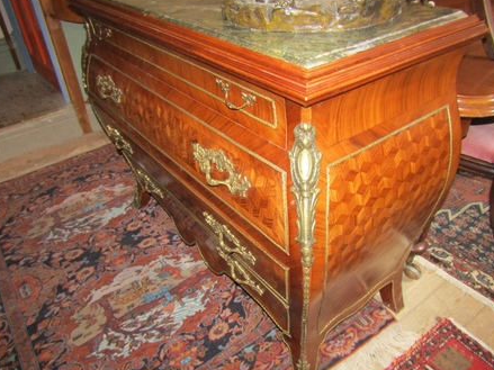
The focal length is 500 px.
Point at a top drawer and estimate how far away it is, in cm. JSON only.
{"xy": [196, 82], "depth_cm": 154.7}
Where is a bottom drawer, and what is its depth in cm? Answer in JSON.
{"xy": [207, 229], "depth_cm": 182.7}
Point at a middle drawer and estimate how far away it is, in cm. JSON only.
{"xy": [203, 149], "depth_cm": 159.4}
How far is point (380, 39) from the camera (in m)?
1.27
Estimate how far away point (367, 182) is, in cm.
139.5
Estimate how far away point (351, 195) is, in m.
1.37
